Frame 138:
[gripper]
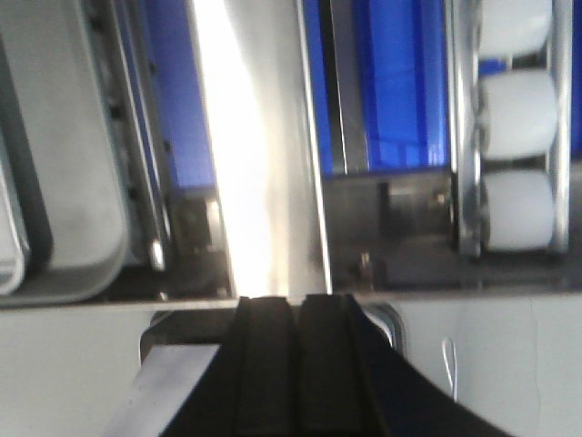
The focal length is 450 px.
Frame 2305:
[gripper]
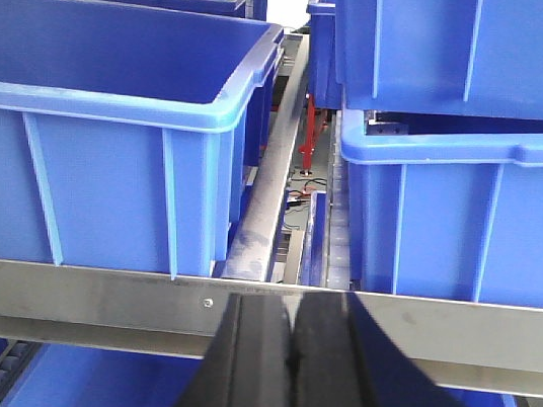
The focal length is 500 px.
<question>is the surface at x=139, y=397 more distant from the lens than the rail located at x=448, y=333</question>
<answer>Yes</answer>
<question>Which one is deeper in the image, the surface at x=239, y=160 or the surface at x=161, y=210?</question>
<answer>The farther one is the surface at x=239, y=160.</answer>
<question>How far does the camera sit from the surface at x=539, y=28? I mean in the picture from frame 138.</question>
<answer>7.3 inches, roughly.</answer>
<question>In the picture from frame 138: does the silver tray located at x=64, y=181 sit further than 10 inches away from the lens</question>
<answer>No</answer>
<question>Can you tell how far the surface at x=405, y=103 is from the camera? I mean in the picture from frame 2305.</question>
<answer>I'd estimate 15.1 inches.</answer>
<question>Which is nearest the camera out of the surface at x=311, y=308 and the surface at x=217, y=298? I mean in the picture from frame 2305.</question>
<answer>It's the surface at x=311, y=308.</answer>
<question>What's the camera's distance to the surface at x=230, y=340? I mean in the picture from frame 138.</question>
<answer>It's roughly 3.8 inches from the lens.</answer>
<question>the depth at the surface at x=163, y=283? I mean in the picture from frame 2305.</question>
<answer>16.8 inches, roughly.</answer>
